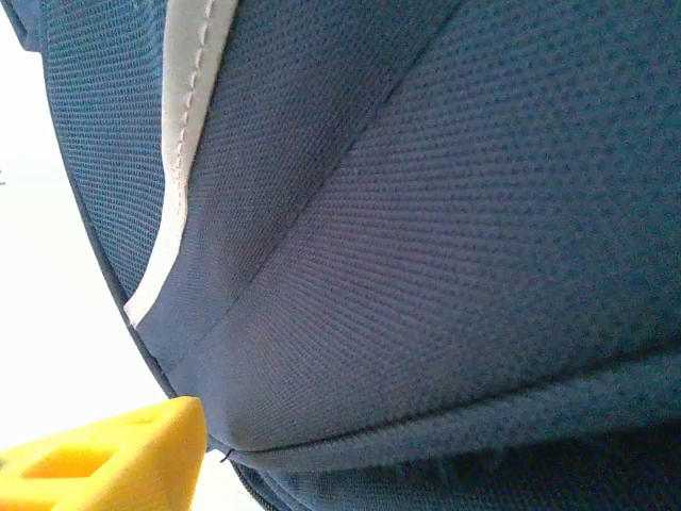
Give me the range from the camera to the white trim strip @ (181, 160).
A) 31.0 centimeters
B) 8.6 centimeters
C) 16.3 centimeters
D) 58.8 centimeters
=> B
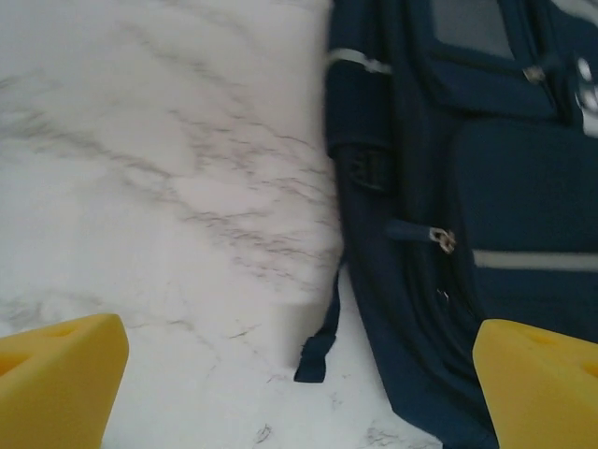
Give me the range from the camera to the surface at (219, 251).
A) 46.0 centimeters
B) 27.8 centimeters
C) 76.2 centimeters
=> B
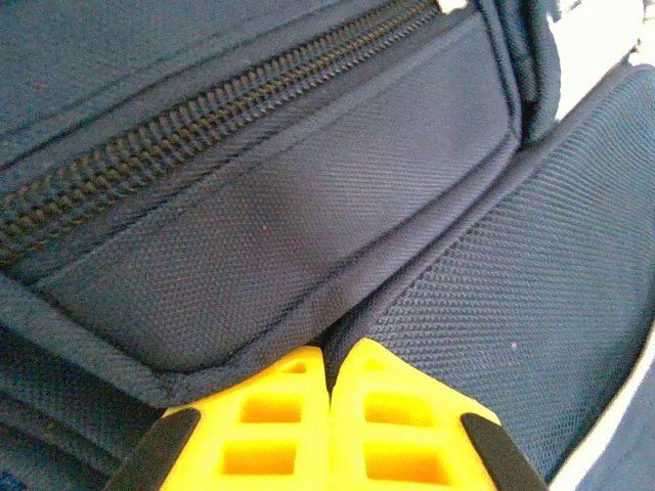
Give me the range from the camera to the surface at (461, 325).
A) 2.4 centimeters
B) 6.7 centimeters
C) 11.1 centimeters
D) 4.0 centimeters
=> C
